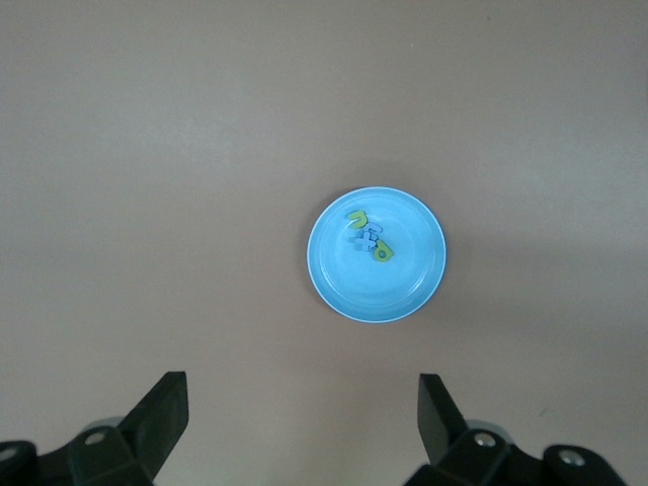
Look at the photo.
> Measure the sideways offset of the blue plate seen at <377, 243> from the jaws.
8.3 centimeters right
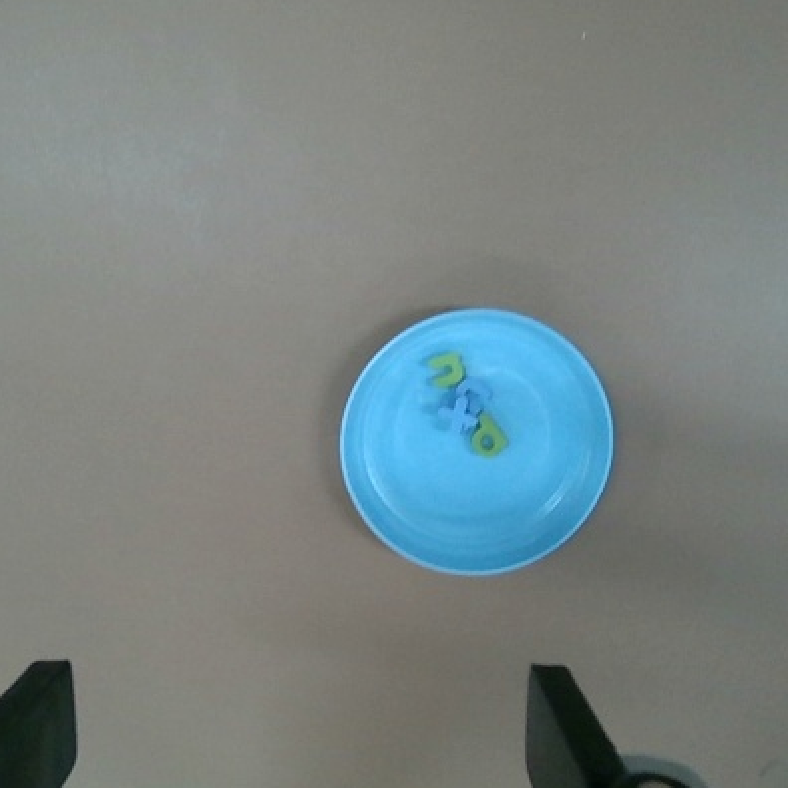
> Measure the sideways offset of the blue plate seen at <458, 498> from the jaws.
9.4 centimeters right
